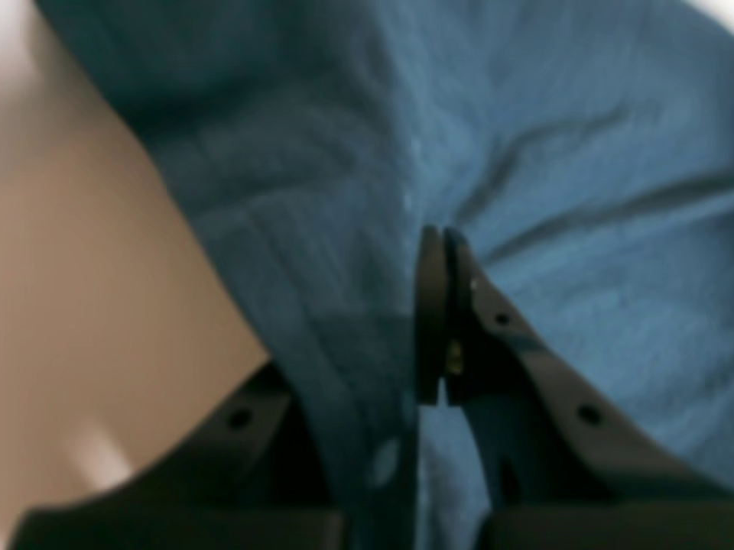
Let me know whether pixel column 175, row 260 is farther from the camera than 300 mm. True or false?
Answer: False
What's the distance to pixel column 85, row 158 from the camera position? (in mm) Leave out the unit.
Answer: 109
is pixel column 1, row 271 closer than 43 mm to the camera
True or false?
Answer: False
